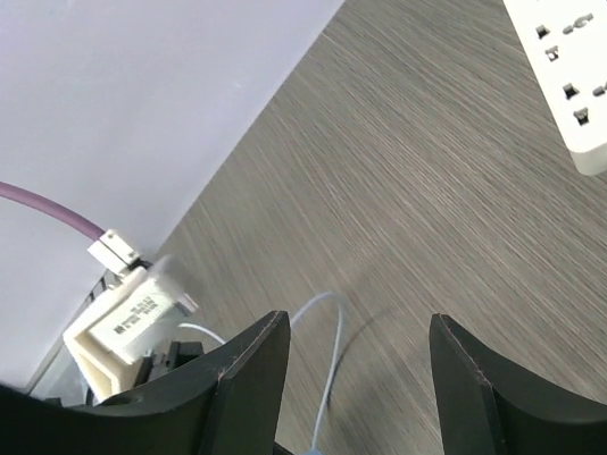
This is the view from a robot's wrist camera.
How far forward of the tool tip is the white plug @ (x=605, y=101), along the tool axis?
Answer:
About 0.141 m.
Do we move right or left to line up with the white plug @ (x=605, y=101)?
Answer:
For the white plug @ (x=605, y=101), it's right.
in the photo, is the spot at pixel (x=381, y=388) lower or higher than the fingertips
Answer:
In the photo, the spot at pixel (x=381, y=388) appears lower than the fingertips.
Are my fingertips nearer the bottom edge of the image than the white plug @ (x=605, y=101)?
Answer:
Yes.
